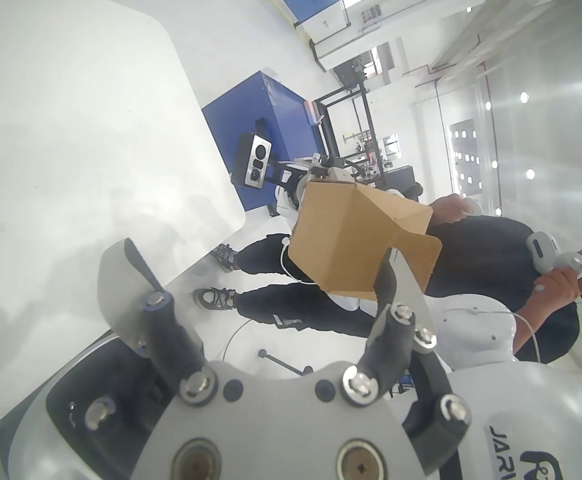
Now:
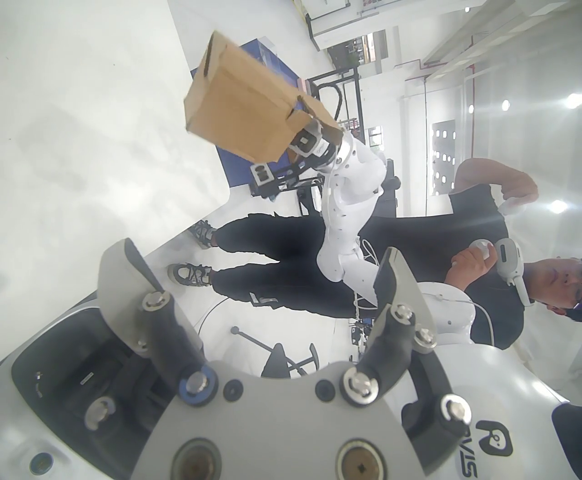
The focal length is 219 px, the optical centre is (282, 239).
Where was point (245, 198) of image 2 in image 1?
[264, 220]
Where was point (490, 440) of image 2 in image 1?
[537, 473]
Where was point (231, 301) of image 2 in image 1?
[256, 324]
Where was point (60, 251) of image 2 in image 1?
[85, 286]
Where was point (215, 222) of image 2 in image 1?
[236, 246]
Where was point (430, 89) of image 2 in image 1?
[442, 92]
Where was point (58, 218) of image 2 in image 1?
[83, 255]
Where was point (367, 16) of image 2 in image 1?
[369, 31]
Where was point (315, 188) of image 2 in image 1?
hidden
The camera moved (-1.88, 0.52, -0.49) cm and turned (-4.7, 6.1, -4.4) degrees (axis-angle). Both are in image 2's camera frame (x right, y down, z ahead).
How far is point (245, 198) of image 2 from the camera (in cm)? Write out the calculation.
In image 1: (264, 220)
Lens distortion: small
With the camera's turn undone = (264, 220) rotated by (4.7, -6.1, 4.4) degrees = (242, 199)
Disparity in x = 242 − 245 = -3 px, too small to triangulate
Depth by eye ≈ 209.5 cm
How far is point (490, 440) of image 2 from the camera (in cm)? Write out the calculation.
In image 1: (537, 473)
Lens distortion: too large to triangulate
Depth by eye ≈ 17.8 cm
